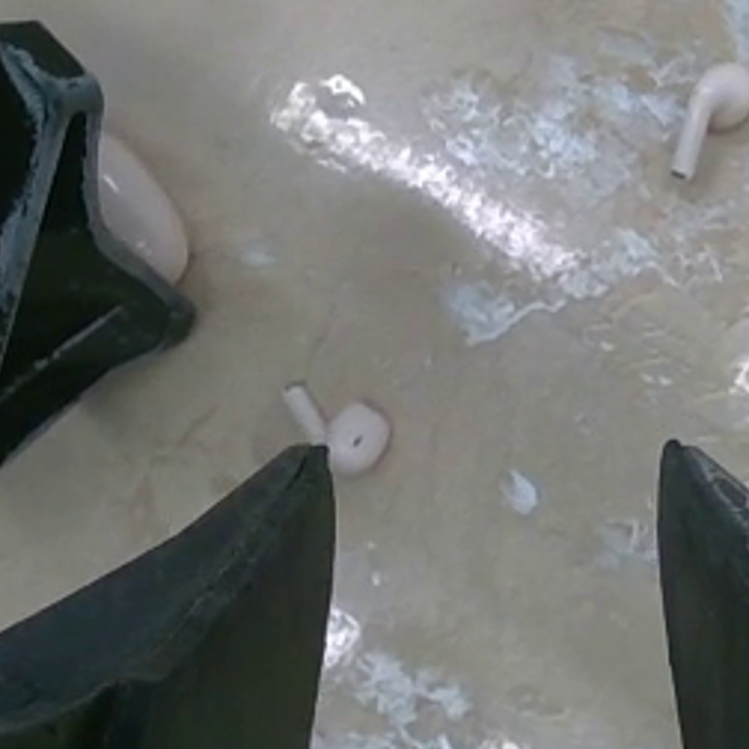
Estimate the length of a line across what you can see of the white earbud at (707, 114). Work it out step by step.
Real span ≈ 2.5 cm
Edges: (676, 148), (747, 72)
Span in the image = √((747 − 676)² + (148 − 72)²) = 104 px
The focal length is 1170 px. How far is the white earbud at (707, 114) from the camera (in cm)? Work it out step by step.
Depth = focal length × real span ÷ span in the image = 1170 × 2.5 ÷ 104 = 28.1 cm
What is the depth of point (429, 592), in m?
0.286
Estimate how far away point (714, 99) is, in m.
0.283
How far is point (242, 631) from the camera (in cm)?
9.8
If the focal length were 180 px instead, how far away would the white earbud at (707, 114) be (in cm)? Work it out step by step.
Depth = focal length × real span ÷ span in the image = 180 × 2.5 ÷ 104 = 4.3 cm
